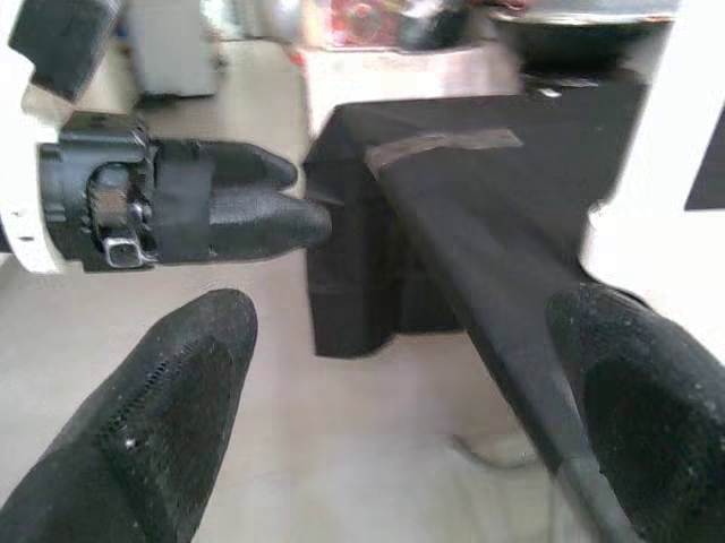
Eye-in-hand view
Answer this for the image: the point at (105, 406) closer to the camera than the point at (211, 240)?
yes
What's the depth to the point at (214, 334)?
Close to 3.1 inches.
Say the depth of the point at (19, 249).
About 6.6 inches from the camera.
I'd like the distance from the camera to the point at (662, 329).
The camera is 2.9 inches from the point at (662, 329).
